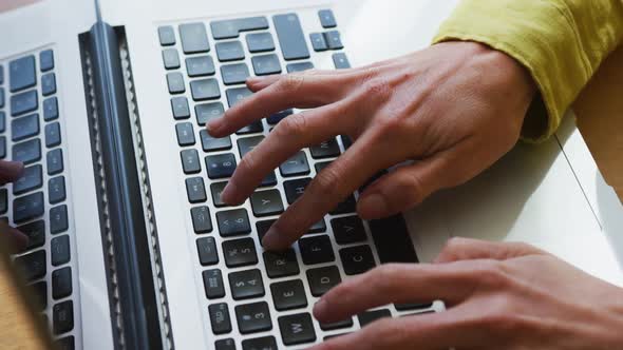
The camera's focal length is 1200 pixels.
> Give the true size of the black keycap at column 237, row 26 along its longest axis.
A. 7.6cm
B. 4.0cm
B
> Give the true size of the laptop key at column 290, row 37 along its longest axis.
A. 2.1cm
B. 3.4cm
B
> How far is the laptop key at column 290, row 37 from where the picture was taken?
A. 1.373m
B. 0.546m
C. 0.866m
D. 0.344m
C
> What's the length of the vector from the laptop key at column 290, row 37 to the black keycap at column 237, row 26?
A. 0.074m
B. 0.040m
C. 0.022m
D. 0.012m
B
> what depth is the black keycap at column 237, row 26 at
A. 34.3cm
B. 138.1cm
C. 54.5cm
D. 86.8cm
D
